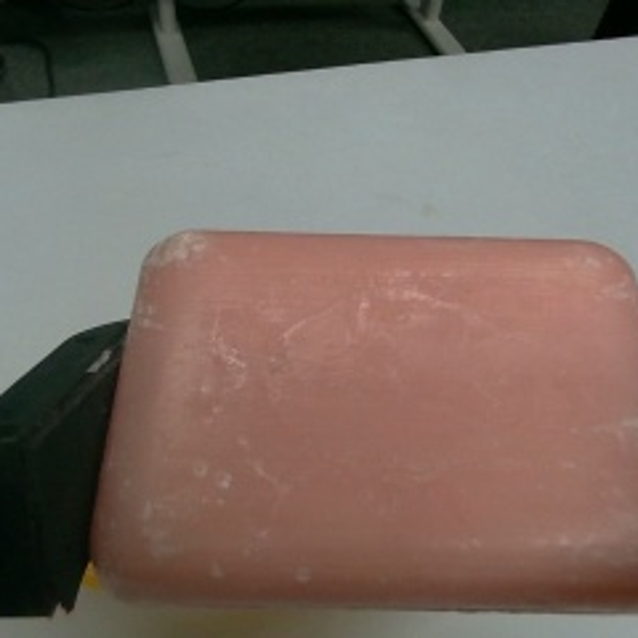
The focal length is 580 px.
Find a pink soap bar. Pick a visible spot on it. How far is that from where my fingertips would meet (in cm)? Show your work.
Where the fingertips would meet: pixel (371, 357), depth: about 11.4 cm
Pink soap bar: pixel (394, 445), depth: about 7.2 cm
Forward = object depth - fingertip depth = 7.2 - 11.4 = -4.2 cm
Right of the fingertips: about 0.0 cm
Down from the fingertips: about 0.8 cm
Total distance = sqrt(forward^2 + right^2 + down^2) = sqrt((-4.2)^2 + 0.0^2 + 0.8^2) = 4.3 cm
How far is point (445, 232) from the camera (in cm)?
27.4
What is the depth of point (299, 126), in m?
0.308
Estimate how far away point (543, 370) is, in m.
0.077
